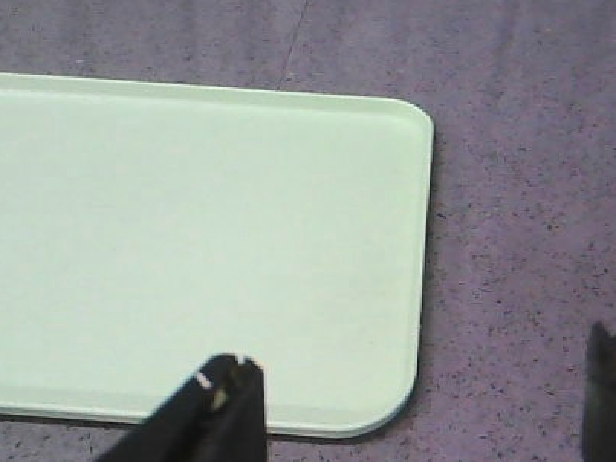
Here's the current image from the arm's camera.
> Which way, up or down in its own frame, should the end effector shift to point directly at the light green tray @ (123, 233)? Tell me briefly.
Move the gripper down.
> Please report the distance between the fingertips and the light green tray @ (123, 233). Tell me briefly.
approx 0.344 m
